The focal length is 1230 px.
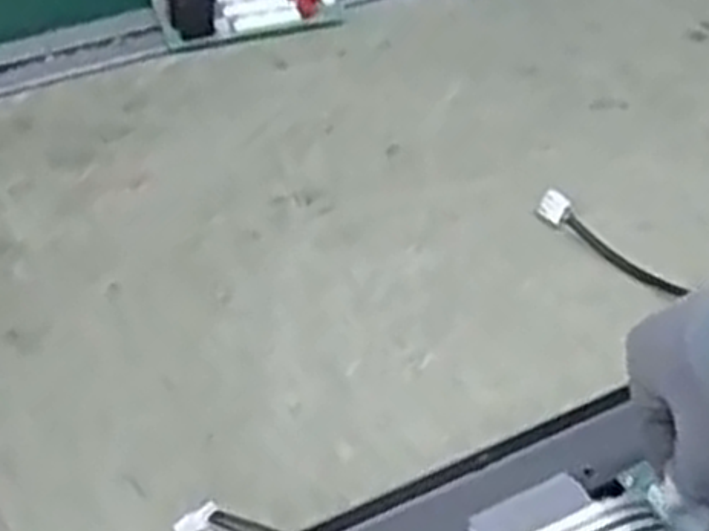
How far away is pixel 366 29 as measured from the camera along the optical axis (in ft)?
2.377

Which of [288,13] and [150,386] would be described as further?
[288,13]

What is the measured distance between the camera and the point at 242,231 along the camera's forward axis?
0.616m

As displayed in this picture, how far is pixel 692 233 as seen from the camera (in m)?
0.621

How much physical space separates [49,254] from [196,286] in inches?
2.94

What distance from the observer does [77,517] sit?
1.651 ft

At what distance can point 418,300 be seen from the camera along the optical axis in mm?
588

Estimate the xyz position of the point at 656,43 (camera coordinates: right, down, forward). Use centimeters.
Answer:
(17.7, -13.0, 72.4)

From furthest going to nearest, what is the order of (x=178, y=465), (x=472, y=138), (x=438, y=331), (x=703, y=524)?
(x=472, y=138) → (x=438, y=331) → (x=178, y=465) → (x=703, y=524)

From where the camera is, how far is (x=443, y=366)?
1.841 feet

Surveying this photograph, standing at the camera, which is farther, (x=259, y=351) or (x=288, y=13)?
(x=288, y=13)

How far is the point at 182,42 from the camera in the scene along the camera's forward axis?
709 mm

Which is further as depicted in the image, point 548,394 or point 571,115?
point 571,115

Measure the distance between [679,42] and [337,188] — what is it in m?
0.234

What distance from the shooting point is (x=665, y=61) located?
0.713m

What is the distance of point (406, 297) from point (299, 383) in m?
0.071

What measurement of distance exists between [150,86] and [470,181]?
0.618 feet

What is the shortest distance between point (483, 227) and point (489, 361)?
8.8 centimetres

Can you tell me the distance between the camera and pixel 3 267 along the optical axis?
591 millimetres

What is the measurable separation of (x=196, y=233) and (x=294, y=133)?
8.9 centimetres

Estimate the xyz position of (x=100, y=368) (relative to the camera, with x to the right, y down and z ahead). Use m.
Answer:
(-0.114, 0.046, 0.555)

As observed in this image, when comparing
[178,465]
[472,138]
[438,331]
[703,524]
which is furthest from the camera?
[472,138]

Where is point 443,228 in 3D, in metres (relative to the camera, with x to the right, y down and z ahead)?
(0.045, -0.019, 0.626)
